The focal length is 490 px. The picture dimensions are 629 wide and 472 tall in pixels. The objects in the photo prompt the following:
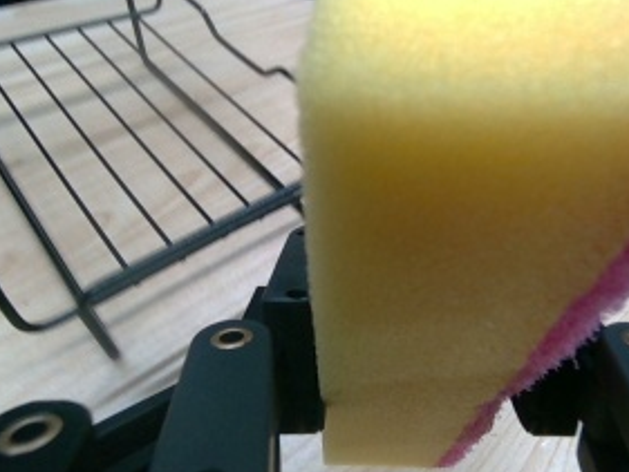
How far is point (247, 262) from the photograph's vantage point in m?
0.23

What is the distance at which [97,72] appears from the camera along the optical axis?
0.33 meters

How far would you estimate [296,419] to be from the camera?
0.08 metres

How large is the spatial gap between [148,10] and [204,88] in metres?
0.09

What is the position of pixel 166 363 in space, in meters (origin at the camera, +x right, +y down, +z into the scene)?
(-0.057, 0.050, 0.196)

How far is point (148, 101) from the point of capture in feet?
1.00

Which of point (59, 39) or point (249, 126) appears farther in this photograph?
point (59, 39)

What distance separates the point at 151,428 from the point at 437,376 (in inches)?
1.55

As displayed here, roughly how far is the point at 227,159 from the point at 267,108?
5.3 centimetres

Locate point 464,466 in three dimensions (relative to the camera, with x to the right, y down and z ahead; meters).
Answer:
(0.054, 0.083, 0.171)

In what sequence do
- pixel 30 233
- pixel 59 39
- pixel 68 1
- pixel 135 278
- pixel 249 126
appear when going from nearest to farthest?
pixel 135 278, pixel 30 233, pixel 249 126, pixel 59 39, pixel 68 1

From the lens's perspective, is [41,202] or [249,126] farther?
[249,126]

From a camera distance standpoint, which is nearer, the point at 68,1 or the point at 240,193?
the point at 240,193

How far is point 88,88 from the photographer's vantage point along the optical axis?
31.3 cm

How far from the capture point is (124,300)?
214mm

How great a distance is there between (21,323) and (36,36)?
10.28 inches

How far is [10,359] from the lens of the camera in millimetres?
196

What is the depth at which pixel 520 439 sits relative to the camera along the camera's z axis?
6.98 inches

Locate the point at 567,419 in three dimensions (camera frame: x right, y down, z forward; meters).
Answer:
(0.043, 0.031, 0.078)

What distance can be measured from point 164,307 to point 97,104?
0.516 feet

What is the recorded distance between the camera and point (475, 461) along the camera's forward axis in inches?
6.76

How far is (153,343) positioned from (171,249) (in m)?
0.05

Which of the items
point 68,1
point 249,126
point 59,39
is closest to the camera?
point 249,126
